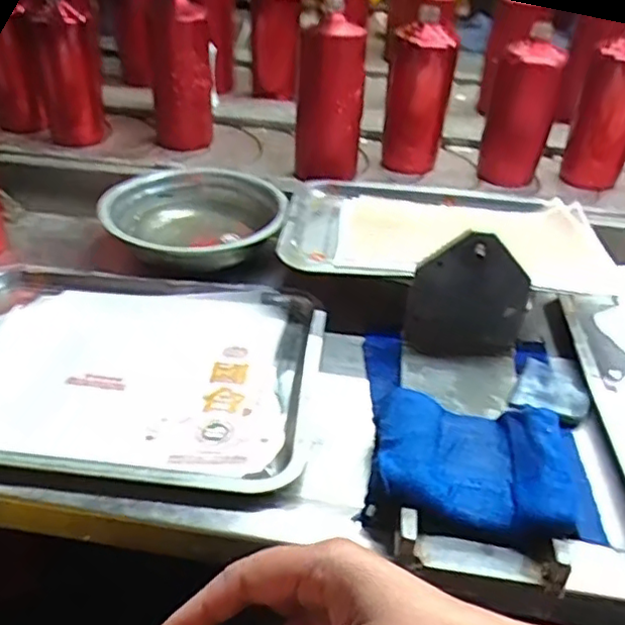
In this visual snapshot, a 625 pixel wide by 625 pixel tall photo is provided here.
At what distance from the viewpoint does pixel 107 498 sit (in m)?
0.431

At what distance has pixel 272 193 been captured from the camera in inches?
30.07

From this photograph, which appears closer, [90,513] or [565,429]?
[90,513]

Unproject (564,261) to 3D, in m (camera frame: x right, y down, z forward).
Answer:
(0.279, -0.057, 0.718)

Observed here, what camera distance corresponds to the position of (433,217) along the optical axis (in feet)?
2.379

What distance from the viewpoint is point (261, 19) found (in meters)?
1.084

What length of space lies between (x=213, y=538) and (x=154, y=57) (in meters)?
0.689

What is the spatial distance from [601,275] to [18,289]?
2.030ft

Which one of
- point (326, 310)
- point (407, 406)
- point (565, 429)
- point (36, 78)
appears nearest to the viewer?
point (407, 406)

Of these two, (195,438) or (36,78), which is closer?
(195,438)

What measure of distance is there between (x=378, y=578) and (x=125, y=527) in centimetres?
23.9

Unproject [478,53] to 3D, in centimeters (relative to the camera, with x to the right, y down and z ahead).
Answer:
(32.6, -51.1, 128.7)

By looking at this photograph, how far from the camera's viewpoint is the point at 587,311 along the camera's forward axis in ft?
2.152

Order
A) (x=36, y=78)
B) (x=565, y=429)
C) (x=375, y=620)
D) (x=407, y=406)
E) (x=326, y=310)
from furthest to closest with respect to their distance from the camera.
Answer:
1. (x=36, y=78)
2. (x=326, y=310)
3. (x=565, y=429)
4. (x=407, y=406)
5. (x=375, y=620)

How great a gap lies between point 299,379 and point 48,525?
0.224m

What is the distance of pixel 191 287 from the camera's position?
2.085ft

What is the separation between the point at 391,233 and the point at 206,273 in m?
0.204

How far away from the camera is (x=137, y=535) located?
0.436m

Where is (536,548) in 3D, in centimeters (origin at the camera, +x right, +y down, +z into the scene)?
(14.0, 14.8, 40.0)

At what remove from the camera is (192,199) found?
2.606ft

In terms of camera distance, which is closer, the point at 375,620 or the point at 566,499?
the point at 375,620

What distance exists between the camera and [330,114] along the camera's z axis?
2.649 ft

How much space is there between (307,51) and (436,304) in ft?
1.292
